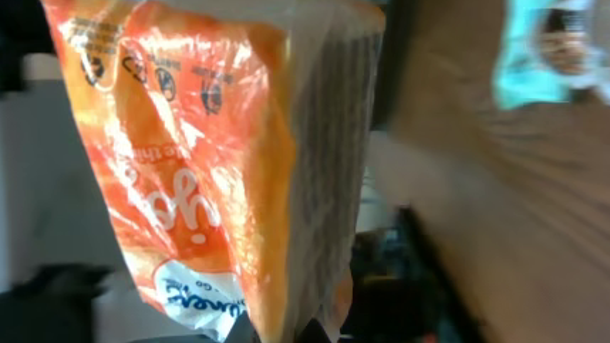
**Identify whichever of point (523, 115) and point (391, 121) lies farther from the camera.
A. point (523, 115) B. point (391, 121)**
B.

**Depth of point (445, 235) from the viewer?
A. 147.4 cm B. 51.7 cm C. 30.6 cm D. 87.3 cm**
B.

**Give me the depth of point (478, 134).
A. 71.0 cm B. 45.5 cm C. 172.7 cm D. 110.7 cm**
B.

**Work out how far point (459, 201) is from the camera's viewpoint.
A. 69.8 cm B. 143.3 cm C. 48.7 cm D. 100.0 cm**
C.

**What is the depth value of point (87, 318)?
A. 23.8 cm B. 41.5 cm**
B.

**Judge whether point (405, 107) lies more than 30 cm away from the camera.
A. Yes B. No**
A.

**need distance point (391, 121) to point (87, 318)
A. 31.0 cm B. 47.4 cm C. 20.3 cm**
B.

